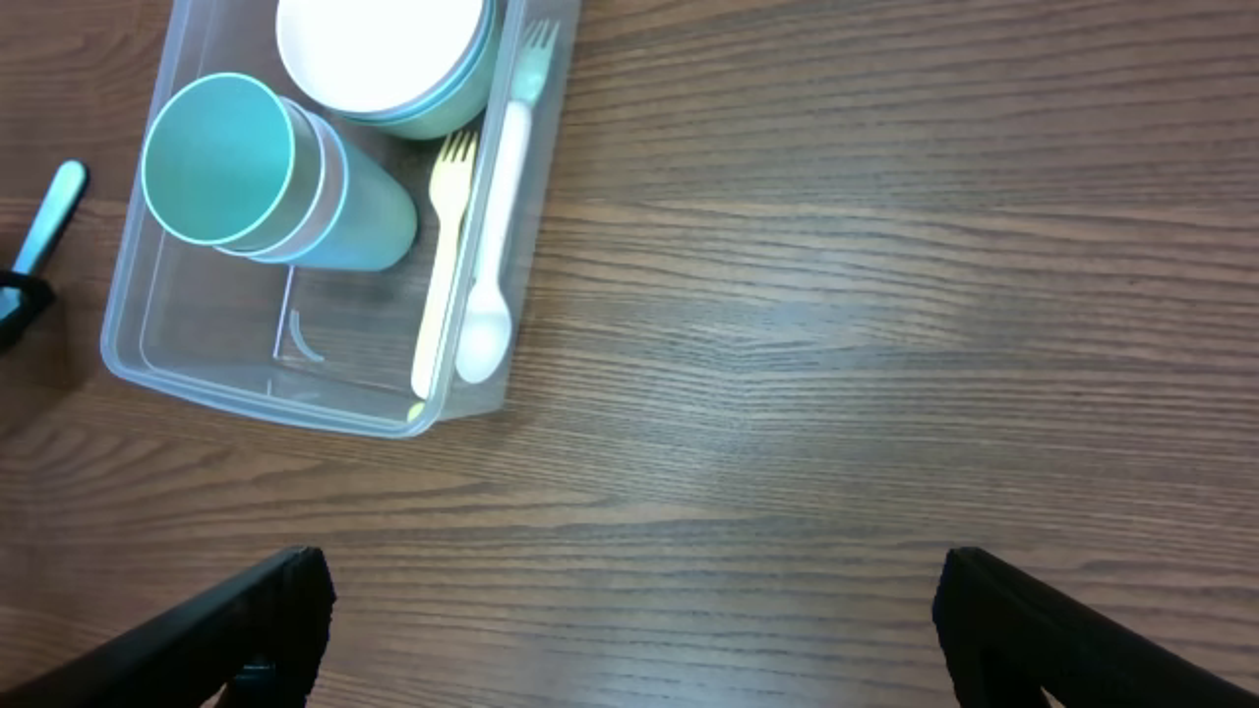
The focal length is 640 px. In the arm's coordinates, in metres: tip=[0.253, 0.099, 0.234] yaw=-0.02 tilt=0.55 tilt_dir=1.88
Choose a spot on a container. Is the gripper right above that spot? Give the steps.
Container: at (278, 343)
Going straight down, the gripper lands at: (718, 460)
Error right in the picture ≈ -0.271 m
Error up in the picture ≈ 0.066 m
Picture right, in the arm's axes = (cos(yaw), sin(yaw)) = (cos(-0.02), sin(-0.02)) = (1.000, -0.020)
Picture up, in the arm's axes = (-sin(yaw), cos(yaw)) = (0.020, 1.000)
Move = error right × picture right + error up × picture up = -0.271 × (1.000, -0.020) + 0.066 × (0.020, 1.000) = (-0.270, 0.071) m
Goal = tip + move = (0.253, 0.099) + (-0.270, 0.071) = (-0.017, 0.170) m
Length of the move = √((-0.270)² + 0.071²) = 0.279 m
Lined up (within 0.02 m)? 0.279 ≥ 0.02, so no
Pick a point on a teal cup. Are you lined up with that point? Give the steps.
Teal cup: at (229, 160)
Going straight down, the gripper lands at: (718, 460)
Error right in the picture ≈ -0.228 m
Error up in the picture ≈ 0.144 m
Picture right, in the arm's axes = (cos(yaw), sin(yaw)) = (cos(-0.02), sin(-0.02)) = (1.000, -0.020)
Picture up, in the arm's axes = (-sin(yaw), cos(yaw)) = (0.020, 1.000)
Move = error right × picture right + error up × picture up = -0.228 × (1.000, -0.020) + 0.144 × (0.020, 1.000) = (-0.225, 0.149) m
Goal = tip + move = (0.253, 0.099) + (-0.225, 0.149) = (0.028, 0.248) m
Length of the move = √((-0.225)² + 0.149²) = 0.270 m
Lined up (within 0.02 m)? 0.270 ≥ 0.02, so no
